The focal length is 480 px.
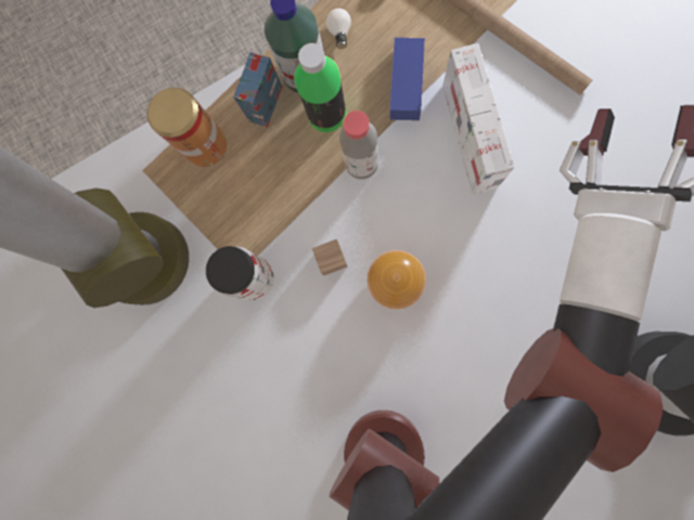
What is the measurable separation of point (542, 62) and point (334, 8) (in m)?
0.319

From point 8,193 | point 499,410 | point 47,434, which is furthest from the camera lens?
point 47,434

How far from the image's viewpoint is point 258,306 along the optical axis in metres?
0.685

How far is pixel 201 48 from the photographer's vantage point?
5.325ft

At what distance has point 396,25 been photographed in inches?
28.53

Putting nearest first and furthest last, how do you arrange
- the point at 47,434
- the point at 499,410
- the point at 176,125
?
1. the point at 176,125
2. the point at 499,410
3. the point at 47,434

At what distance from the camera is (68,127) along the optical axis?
1621 mm

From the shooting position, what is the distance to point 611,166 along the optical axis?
673 mm

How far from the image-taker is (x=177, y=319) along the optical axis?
0.691 metres

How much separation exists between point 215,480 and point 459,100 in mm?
607

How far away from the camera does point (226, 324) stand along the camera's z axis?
685mm

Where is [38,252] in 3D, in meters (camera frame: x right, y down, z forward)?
(-0.291, -0.007, 0.454)

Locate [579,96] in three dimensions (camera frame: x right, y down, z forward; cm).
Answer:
(33.3, -23.4, 69.0)

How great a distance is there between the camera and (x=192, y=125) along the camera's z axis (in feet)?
1.971

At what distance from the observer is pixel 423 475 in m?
0.480

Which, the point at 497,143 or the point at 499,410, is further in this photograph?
the point at 499,410

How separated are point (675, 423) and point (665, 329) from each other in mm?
119

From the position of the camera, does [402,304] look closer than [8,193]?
No

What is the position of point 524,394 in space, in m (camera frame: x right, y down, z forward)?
(0.138, 0.105, 0.374)

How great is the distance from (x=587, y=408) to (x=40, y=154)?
1.806 metres

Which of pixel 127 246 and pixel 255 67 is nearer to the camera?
pixel 127 246

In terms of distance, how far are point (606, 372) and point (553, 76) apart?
48.4 centimetres

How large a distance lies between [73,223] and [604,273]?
0.472m
